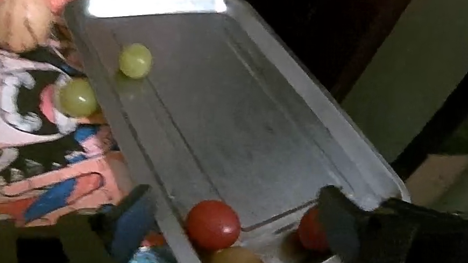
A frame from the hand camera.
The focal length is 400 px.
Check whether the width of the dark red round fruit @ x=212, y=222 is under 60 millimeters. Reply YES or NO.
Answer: YES
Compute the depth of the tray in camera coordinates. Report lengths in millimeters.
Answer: 314
